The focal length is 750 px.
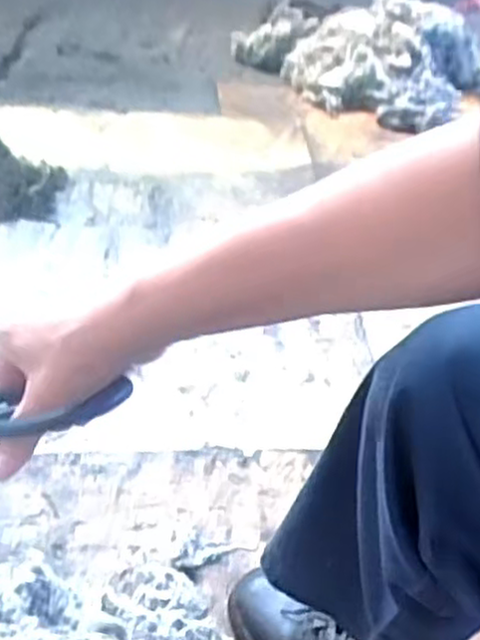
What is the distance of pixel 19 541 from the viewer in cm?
86.5

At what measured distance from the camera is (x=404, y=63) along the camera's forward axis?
1.784 m

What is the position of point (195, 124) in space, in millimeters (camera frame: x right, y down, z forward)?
(-93, -420, 1695)

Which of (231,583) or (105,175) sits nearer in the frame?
(231,583)

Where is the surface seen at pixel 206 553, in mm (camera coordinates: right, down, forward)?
(-39, 268, 847)

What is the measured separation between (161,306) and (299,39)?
1728mm

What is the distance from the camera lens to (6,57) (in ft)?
6.460

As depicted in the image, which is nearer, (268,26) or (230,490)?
(230,490)

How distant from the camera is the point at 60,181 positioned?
1.464 metres

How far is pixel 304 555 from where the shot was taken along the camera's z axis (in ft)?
1.956

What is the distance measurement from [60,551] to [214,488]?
0.193 m

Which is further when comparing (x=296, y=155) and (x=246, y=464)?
(x=296, y=155)

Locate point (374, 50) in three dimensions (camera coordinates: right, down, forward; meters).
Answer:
(0.319, -0.629, 1.809)

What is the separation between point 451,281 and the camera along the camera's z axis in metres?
0.350

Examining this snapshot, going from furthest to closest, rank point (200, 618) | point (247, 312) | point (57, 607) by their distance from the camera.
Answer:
1. point (200, 618)
2. point (57, 607)
3. point (247, 312)

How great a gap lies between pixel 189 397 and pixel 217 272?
2.239ft

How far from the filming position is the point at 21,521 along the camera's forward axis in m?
0.880

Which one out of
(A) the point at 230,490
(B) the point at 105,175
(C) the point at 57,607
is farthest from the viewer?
(B) the point at 105,175

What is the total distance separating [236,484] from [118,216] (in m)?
0.653

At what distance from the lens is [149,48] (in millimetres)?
2143

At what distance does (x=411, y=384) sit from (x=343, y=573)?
256mm

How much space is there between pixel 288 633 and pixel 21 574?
262 mm

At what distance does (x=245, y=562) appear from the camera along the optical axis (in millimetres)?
842
